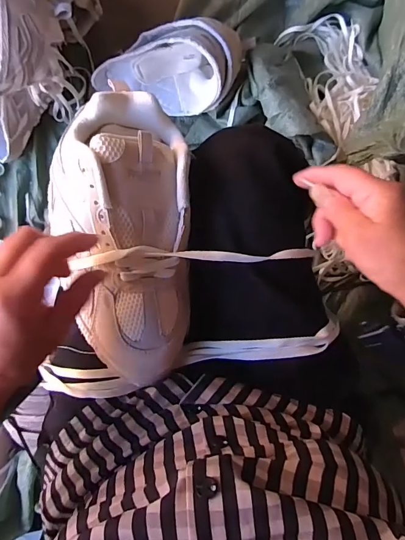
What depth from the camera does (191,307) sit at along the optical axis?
38.2 centimetres

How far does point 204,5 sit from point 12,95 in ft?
1.371

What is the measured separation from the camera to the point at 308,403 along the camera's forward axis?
1.212ft

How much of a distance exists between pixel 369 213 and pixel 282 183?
8.4 cm

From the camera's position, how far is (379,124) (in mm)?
523

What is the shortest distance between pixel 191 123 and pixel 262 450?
0.636 m

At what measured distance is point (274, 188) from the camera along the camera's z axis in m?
0.337

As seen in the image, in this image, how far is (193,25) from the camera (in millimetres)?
622

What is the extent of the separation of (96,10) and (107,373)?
0.626m

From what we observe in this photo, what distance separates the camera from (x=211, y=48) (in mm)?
613

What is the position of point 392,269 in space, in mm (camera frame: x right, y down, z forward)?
(141, 0, 277)

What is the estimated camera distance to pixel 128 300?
32.5 cm

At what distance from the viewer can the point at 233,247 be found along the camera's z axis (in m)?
0.334

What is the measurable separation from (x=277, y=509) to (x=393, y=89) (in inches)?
20.97

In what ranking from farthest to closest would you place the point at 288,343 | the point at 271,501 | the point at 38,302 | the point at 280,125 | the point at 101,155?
the point at 280,125 > the point at 288,343 > the point at 101,155 > the point at 38,302 > the point at 271,501

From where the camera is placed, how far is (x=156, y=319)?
1.070 ft

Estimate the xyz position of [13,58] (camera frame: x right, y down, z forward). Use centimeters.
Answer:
(-25.5, -28.5, 50.3)

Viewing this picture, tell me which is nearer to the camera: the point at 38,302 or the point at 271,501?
the point at 271,501

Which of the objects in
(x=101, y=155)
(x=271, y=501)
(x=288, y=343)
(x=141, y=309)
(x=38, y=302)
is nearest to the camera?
(x=271, y=501)

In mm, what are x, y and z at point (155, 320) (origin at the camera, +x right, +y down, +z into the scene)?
(-41, 44, 326)

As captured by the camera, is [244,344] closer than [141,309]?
No

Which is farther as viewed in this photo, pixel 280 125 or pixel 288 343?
pixel 280 125

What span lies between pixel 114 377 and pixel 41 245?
164 millimetres
